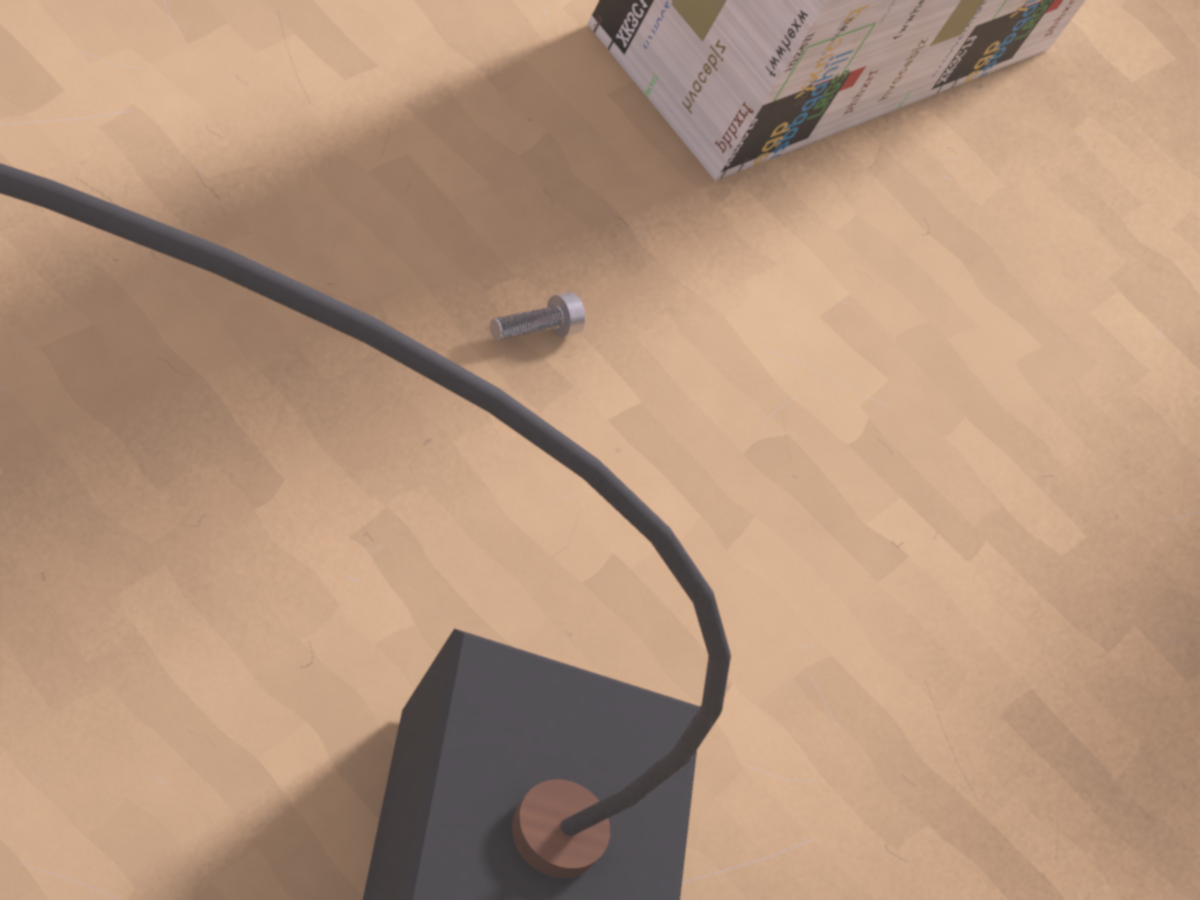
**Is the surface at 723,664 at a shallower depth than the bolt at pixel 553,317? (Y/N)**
Y.

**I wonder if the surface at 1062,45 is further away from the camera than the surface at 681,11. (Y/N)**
Y.

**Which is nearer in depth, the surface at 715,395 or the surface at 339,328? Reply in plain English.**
The surface at 339,328 is closer to the camera.

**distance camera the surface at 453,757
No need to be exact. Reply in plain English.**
48 cm or so.

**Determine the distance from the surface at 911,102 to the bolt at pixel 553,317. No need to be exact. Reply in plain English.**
I get 17 cm.

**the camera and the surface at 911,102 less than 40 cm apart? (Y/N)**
N.

